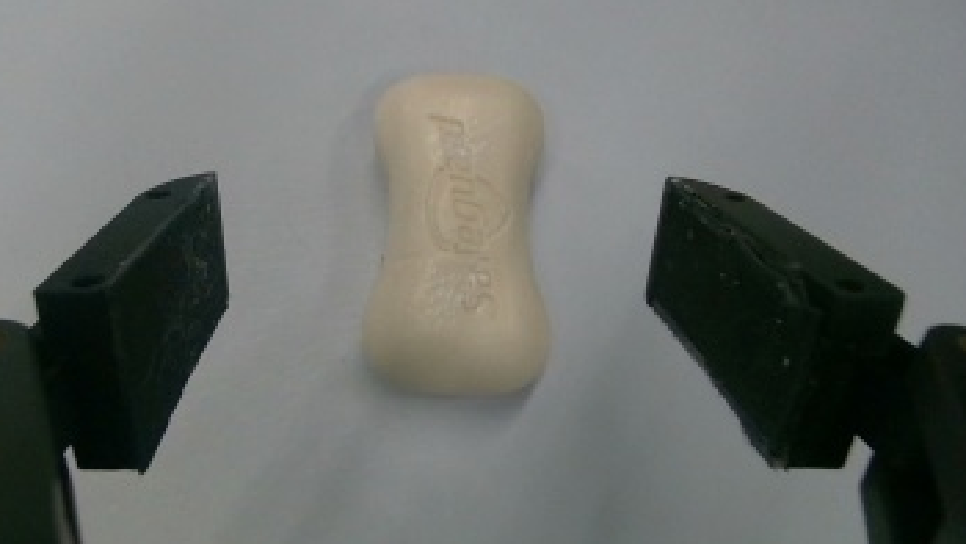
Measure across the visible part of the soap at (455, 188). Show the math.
True size: about 9.1 cm
Edges: (455, 75), (455, 393)
Size in the image = 393 - 75 = 318 px
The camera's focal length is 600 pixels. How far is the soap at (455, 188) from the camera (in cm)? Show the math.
Depth = focal length * true size / size in the image = 600 * 9.1 / 318 = 17.2 cm
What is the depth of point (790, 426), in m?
0.075
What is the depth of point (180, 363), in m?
0.089
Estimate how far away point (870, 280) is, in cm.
7.2
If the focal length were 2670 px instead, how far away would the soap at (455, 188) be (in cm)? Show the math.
Depth = focal length * true size / size in the image = 2670 * 9.1 / 318 = 76.4 cm
